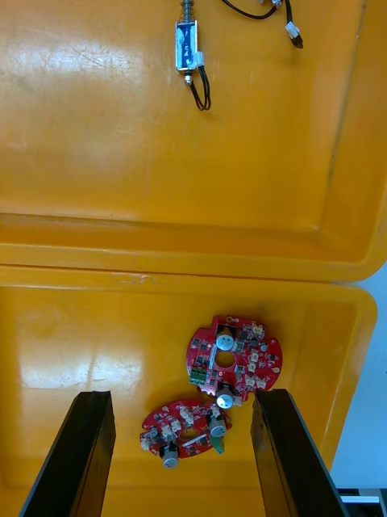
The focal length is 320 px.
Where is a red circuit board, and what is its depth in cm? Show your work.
Location: (257, 359)
Opposite edges: (191, 342), (278, 375)
Span in pixels = √((278 − 191)² + (375 − 342)²) = 93 px
Real span ≈ 9.0 cm
Depth = focal length × real span / span in pixels = 320 × 9.0 / 93 = 31.0 cm
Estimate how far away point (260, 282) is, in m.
0.220
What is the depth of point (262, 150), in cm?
25.7
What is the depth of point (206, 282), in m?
0.218
